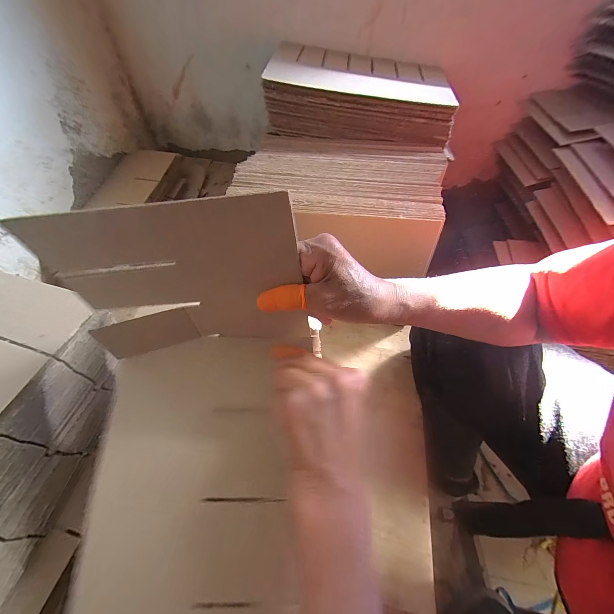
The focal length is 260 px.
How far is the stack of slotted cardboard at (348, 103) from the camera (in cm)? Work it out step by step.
Endpoints: (263, 88), (458, 105)
True span ≈ 40.2 cm
Apparent span = √((458 − 263)² + (105 − 88)²) = 196 px
Distance from the camera = focal length × true span ÷ apparent span = 260 × 40.2 ÷ 196 = 53.3 cm
